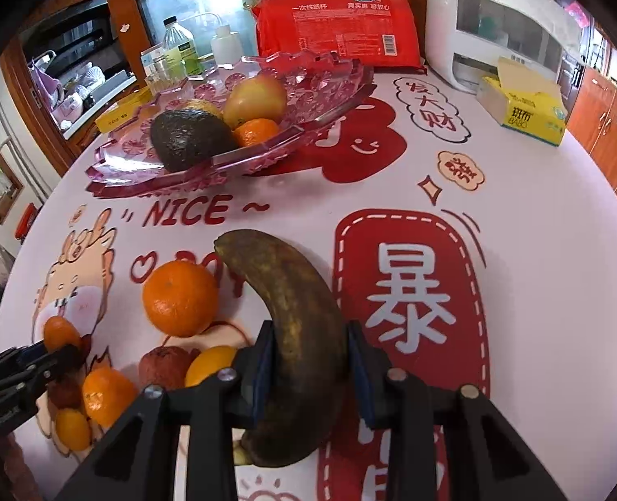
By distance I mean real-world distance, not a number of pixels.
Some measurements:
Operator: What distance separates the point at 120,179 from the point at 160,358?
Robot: Roughly 0.148 metres in a straight line.
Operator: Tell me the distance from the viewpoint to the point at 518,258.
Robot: That's 0.138 metres.
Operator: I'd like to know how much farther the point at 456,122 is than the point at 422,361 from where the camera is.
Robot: Depth difference is 0.127 metres.
